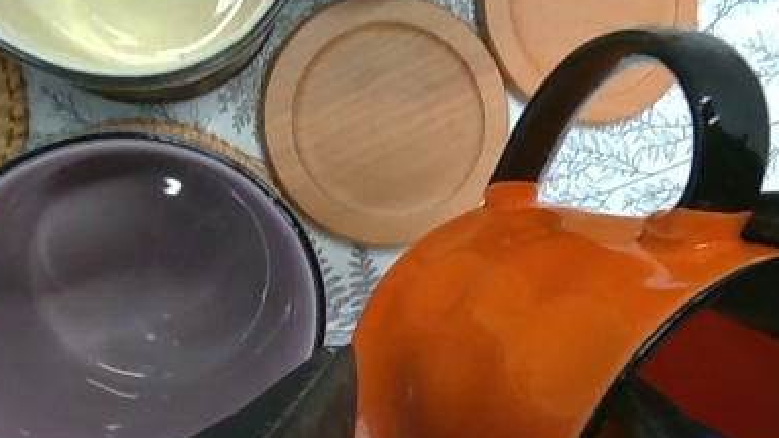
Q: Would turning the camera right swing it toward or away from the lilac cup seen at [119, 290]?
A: away from
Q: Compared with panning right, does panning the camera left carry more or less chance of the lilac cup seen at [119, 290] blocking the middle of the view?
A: more
